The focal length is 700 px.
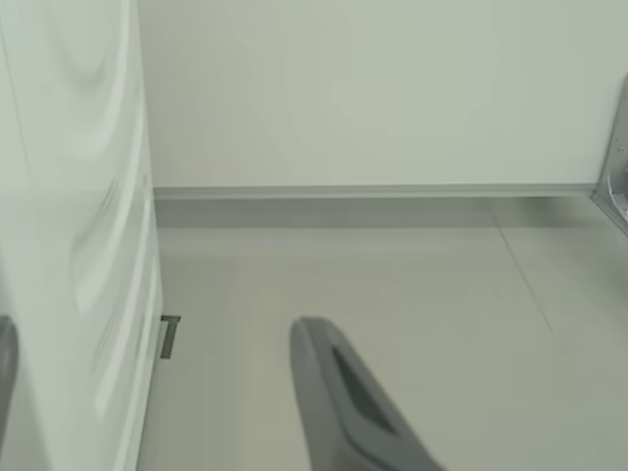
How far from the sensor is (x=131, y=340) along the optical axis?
0.647 metres

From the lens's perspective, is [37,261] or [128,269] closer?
[37,261]

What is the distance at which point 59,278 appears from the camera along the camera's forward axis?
15.43 inches

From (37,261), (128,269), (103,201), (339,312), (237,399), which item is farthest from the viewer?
(339,312)

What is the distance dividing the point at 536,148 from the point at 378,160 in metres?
0.204

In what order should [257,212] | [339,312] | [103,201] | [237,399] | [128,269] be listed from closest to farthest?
[103,201]
[128,269]
[237,399]
[339,312]
[257,212]

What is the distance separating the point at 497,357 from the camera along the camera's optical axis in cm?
87.6

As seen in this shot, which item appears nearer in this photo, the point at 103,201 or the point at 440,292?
the point at 103,201

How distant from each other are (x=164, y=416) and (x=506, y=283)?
507mm

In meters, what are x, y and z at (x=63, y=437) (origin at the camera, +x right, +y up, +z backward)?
(-0.148, -0.121, -0.390)

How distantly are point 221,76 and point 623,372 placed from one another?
0.595 metres

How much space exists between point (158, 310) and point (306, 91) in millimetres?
352

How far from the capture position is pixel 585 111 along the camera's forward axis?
1040 mm

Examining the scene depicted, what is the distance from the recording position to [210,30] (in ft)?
3.055

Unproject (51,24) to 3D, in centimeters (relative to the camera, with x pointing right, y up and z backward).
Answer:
(-14.7, 12.1, -38.9)

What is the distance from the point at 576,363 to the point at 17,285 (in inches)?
28.20

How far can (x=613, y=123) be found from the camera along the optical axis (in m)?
1.048

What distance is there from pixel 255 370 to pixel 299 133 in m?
0.349

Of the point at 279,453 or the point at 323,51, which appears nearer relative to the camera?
the point at 279,453

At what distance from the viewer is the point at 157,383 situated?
0.796m

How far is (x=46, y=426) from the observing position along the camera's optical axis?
36.0cm

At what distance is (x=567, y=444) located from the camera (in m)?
0.756

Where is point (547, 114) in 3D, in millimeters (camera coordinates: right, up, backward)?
(290, 151, -1035)
